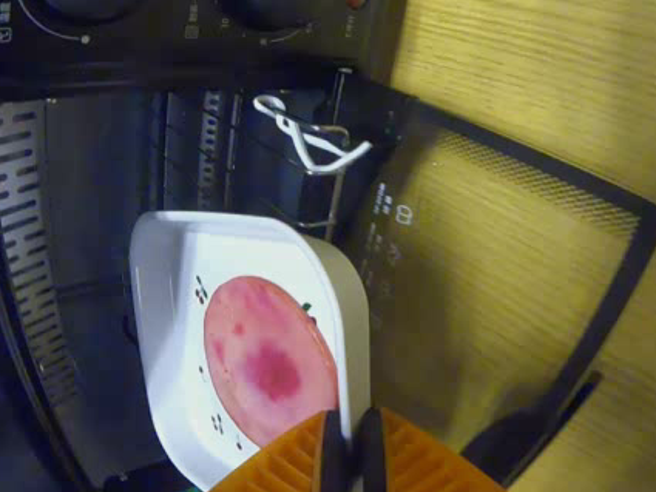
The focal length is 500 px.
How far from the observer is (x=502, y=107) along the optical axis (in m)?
0.162

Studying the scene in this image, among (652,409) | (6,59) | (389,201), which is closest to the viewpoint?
(6,59)

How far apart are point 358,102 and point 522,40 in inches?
2.75

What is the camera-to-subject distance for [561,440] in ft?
0.578

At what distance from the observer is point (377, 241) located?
0.214 m

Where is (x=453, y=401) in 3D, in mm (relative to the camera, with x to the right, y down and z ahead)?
(54, 80, 206)

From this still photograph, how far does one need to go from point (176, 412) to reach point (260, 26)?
217 mm

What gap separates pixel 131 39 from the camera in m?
0.126

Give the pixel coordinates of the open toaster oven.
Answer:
[161,90]

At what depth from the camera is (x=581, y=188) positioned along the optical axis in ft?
0.496

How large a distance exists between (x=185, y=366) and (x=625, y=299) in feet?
0.657

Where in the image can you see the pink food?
[269,360]

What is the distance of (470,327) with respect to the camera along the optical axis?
19.3 centimetres

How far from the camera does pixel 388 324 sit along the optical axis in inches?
8.76

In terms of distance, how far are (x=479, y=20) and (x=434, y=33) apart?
0.78 inches

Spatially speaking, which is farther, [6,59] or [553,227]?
[553,227]

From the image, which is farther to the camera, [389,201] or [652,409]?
[389,201]

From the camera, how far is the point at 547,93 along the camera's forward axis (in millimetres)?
150

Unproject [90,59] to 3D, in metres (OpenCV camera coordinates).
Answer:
(-0.070, -0.060, 0.122)
